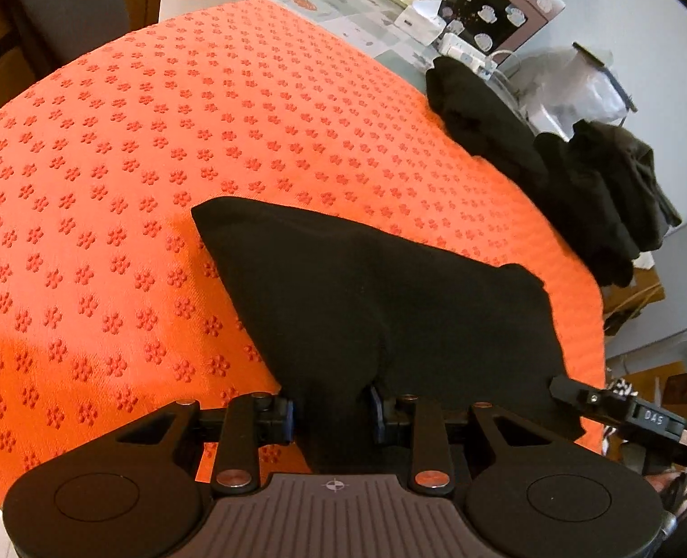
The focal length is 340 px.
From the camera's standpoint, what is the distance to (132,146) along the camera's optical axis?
17.9 cm

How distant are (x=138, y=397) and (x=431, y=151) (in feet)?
1.190

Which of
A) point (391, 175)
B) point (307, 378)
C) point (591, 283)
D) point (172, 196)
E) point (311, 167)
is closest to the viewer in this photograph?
point (307, 378)

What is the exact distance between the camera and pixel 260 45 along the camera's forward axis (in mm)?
296

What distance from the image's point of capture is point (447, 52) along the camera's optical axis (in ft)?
2.011

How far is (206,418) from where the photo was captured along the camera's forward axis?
0.086 meters

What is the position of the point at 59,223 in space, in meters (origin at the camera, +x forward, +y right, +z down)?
(0.138, -0.160, -0.035)

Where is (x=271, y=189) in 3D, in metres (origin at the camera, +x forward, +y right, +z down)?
(0.222, -0.049, -0.062)

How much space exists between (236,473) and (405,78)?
519mm

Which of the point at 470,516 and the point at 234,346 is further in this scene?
the point at 234,346

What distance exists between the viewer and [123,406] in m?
0.125

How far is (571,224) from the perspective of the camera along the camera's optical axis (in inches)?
17.89

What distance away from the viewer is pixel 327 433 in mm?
112

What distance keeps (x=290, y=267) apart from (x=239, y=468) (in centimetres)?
9.4

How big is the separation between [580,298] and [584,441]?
23.3cm

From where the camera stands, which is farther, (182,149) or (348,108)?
(348,108)

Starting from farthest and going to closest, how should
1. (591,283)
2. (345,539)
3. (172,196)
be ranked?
(591,283) → (172,196) → (345,539)

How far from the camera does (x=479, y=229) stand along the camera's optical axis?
1.124ft

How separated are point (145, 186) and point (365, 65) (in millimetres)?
345

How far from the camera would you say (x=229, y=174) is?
210 millimetres

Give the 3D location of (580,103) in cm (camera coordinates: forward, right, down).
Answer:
(56.0, 55.3, -42.0)

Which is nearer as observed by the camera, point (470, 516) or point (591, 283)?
point (470, 516)

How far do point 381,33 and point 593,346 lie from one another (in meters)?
0.650
